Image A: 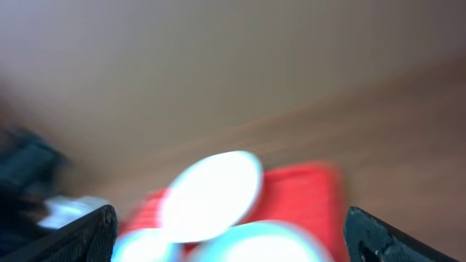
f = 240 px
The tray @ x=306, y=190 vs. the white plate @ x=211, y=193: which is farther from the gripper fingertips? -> The white plate.
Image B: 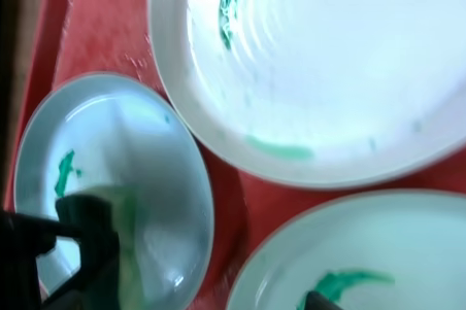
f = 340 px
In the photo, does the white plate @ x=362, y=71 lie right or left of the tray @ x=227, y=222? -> Right.
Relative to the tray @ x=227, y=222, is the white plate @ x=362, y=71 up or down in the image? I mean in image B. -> Up.
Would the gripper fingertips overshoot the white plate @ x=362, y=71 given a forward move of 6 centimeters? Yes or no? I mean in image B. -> No.
